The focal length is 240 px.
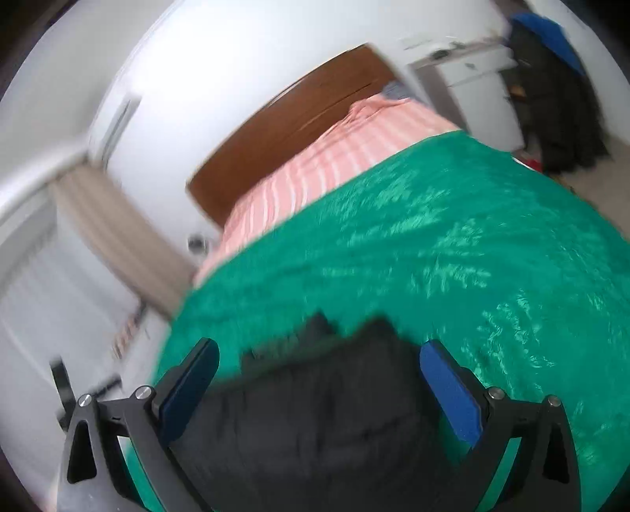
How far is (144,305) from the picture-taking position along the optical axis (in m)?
1.763

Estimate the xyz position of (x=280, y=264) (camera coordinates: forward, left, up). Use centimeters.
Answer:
(75.1, 11.7, 2.0)

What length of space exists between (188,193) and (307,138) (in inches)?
40.66

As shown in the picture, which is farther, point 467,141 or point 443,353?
point 467,141

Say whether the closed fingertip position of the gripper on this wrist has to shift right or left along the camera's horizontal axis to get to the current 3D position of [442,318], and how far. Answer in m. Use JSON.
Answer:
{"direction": "right", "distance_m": 0.168}

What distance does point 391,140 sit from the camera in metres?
0.958

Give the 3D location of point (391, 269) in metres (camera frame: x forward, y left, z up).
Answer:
(0.426, -0.131, 0.001)

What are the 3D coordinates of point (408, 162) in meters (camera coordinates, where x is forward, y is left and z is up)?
(0.701, -0.290, 0.349)

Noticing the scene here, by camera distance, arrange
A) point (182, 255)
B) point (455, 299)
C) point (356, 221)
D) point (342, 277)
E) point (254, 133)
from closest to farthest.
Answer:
point (455, 299)
point (342, 277)
point (356, 221)
point (254, 133)
point (182, 255)

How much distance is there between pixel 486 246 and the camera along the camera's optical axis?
0.315 m

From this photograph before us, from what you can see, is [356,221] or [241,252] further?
[241,252]

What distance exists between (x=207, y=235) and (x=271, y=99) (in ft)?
4.107

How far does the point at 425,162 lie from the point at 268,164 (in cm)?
113.2

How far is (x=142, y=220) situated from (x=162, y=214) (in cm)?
24.1

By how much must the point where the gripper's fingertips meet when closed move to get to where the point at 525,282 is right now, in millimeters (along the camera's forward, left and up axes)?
(105, -270, 21)

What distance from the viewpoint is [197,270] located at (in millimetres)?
2204

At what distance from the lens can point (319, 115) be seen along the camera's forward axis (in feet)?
4.149

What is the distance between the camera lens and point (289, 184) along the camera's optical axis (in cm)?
126.2

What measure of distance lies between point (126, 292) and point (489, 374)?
8.042 ft

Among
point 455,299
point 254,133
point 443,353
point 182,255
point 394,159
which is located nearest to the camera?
point 443,353

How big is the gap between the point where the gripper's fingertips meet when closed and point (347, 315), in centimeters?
29.9

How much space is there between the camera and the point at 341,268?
53.4 centimetres

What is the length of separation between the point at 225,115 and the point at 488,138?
164.5 centimetres

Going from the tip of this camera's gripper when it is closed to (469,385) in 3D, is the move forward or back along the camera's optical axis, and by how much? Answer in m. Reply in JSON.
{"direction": "back", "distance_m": 0.062}

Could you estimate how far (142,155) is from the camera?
1.459 m

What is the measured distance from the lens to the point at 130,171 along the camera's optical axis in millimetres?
1536
